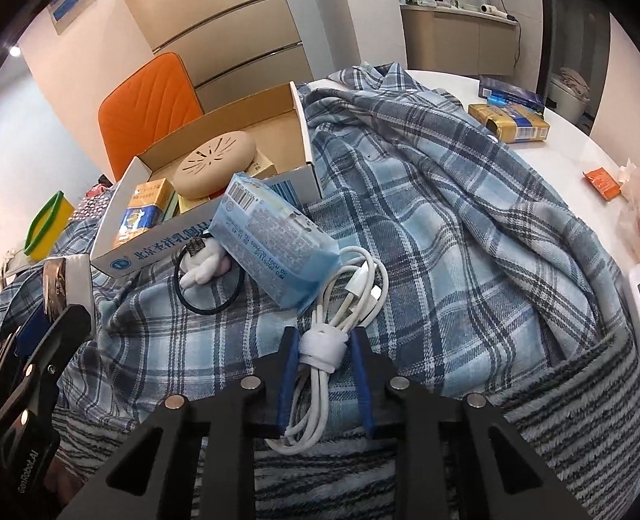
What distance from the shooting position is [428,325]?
0.366 ft

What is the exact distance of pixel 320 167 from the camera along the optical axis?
0.649ft

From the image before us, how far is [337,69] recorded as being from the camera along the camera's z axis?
3.940ft

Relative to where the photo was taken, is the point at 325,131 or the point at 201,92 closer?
the point at 325,131

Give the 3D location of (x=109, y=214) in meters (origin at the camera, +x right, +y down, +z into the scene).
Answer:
(-0.242, -0.054, 0.217)

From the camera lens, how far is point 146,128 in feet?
1.563

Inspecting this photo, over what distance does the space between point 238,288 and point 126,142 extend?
0.674 meters

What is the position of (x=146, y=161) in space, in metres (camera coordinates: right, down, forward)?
(-0.246, -0.142, 0.282)

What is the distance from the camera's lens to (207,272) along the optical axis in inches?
5.83

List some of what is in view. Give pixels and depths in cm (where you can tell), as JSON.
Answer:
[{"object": "box", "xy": [283, 137], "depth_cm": 24.9}, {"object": "blue tissue pack", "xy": [275, 233], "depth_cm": 12.5}, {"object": "coiled white cable", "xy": [324, 345]}, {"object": "striped towel", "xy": [574, 424]}, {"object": "white plush hair tie", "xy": [204, 266]}, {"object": "plaid shirt", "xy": [449, 221], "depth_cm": 13.8}]

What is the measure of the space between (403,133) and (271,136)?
145 mm

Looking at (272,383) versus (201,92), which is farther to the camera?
(201,92)

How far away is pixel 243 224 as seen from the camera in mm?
131

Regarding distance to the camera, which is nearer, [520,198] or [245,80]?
[520,198]

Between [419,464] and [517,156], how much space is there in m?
0.209

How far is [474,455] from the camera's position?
4.2cm

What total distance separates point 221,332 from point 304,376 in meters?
0.068

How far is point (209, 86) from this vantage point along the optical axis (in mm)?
746
